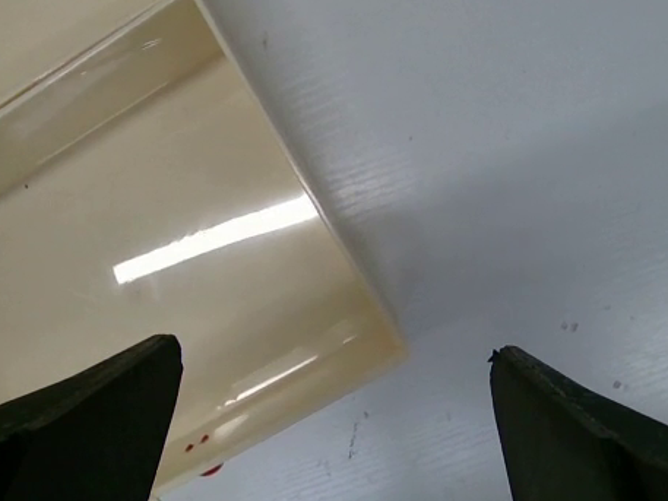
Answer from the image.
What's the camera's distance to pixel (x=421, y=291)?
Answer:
294 millimetres.
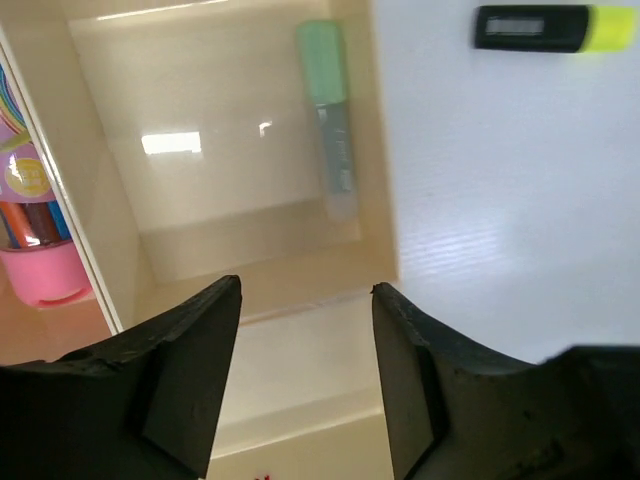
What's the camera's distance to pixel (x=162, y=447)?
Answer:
80 millimetres.
